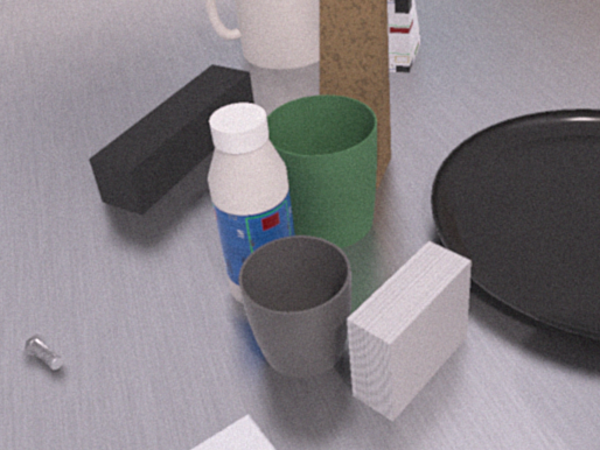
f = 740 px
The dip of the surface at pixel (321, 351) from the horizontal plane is 82°.
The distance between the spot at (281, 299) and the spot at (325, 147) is 127 mm.
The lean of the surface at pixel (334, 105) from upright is 1°.
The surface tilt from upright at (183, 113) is 90°.
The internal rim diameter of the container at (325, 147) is 70 mm.
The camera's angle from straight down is 50°.
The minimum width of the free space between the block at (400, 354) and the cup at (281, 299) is 13 mm.
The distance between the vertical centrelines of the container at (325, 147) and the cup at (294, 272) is 111 mm.
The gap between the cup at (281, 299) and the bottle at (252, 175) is 8 mm.
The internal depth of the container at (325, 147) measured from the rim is 71 mm.
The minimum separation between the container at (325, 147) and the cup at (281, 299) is 46 mm.
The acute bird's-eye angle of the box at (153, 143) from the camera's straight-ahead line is 34°.
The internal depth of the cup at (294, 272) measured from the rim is 54 mm.
